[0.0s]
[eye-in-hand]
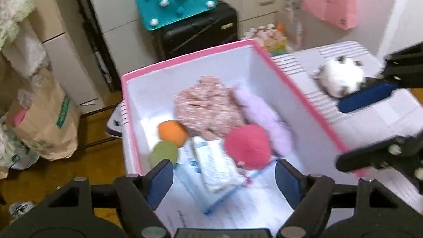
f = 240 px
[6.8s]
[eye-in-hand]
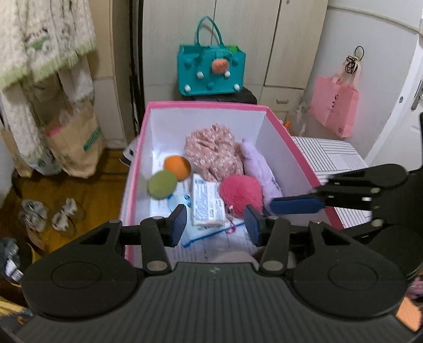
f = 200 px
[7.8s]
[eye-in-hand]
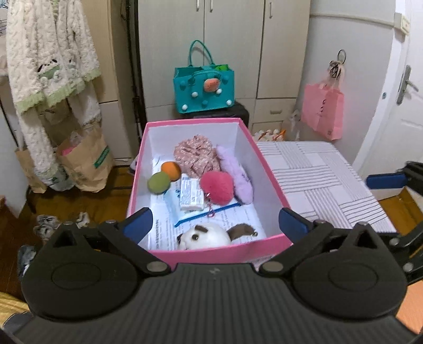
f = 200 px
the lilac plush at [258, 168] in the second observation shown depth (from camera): 10.6 inches.
